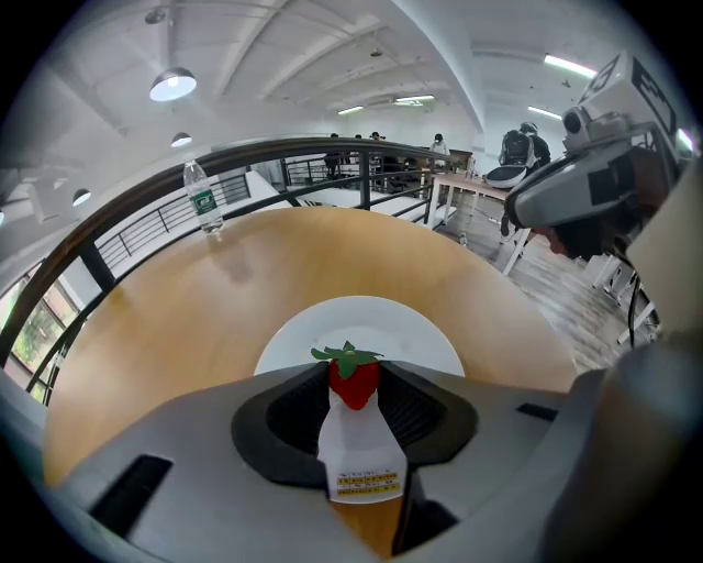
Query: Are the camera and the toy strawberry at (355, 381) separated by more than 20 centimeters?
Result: no
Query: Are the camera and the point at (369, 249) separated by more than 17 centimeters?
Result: yes
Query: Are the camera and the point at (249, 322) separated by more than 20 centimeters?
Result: no
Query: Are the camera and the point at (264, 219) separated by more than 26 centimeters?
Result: yes
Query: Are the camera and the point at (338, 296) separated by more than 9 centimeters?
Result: yes
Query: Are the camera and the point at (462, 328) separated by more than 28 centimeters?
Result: no
